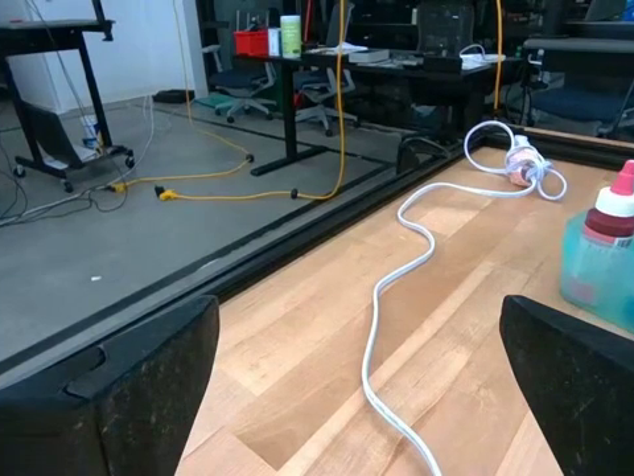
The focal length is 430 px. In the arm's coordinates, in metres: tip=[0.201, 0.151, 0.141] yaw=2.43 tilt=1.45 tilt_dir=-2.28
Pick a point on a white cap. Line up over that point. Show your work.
White cap: at (618, 205)
Going straight down, the gripper lands: below the picture
Offset right in the picture: about 0.210 m
Offset up in the picture: about 0.207 m
Picture right, in the arm's axes = (cos(yaw), sin(yaw)) = (cos(2.43), sin(2.43)) = (-0.757, 0.653)
Picture up, in the arm's axes = (-sin(yaw), cos(yaw)) = (-0.653, -0.757)
Move = offset right * picture right + offset up * picture up = 0.210 * (-0.757, 0.653) + 0.207 * (-0.653, -0.757) = (-0.294, -0.020) m
New position = tip + move = (0.201, 0.151) + (-0.294, -0.020) = (-0.093, 0.131) m
Distance to move = sqrt((-0.294)^2 + (-0.020)^2) = 0.295 m
Lined up before moving (within 0.02 m)? 0.295 >= 0.02, so no
